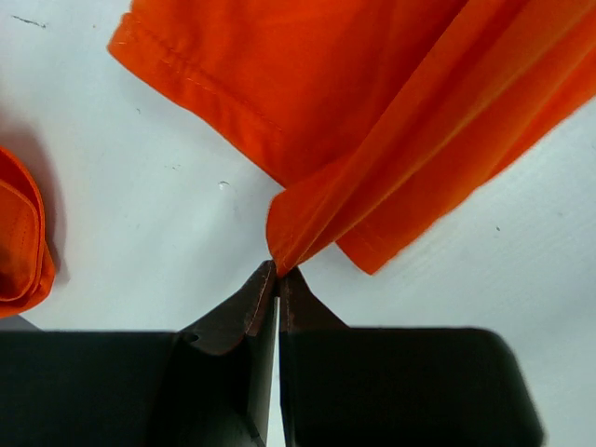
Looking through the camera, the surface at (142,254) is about 0.22 meters away.
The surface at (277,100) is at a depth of 0.16 meters.
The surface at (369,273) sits 0.19 meters from the camera.
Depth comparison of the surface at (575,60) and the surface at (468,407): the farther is the surface at (575,60).
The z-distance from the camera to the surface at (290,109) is 0.16 meters.
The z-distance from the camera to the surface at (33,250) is 0.20 meters.
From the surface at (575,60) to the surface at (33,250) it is 0.27 meters.
